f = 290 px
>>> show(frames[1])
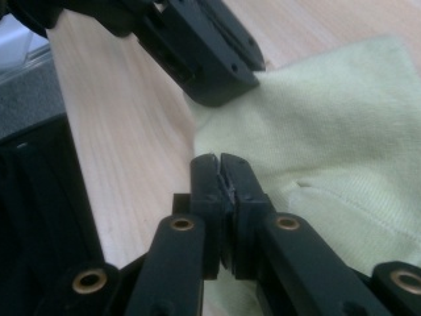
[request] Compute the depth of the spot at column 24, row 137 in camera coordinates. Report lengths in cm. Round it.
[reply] 35cm.
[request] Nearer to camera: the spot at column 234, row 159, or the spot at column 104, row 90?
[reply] The spot at column 234, row 159.
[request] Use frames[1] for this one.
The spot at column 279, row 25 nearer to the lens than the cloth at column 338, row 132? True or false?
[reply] False.
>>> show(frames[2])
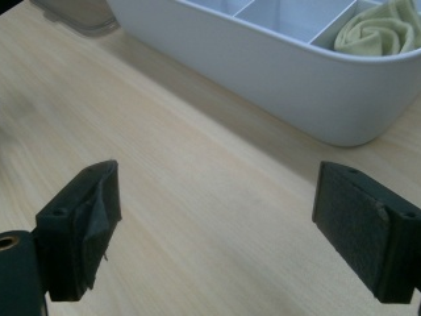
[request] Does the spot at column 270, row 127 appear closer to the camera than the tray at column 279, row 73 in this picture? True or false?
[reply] False.
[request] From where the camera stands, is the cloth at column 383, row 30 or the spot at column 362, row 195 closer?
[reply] The spot at column 362, row 195.
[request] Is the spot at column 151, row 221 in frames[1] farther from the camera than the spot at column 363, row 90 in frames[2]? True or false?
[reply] False.
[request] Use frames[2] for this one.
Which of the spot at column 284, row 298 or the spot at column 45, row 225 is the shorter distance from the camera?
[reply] The spot at column 45, row 225.
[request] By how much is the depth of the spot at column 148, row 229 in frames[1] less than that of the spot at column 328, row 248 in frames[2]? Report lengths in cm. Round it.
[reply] 5cm.
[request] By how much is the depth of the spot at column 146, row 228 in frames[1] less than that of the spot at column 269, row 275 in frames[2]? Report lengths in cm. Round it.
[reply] 5cm.
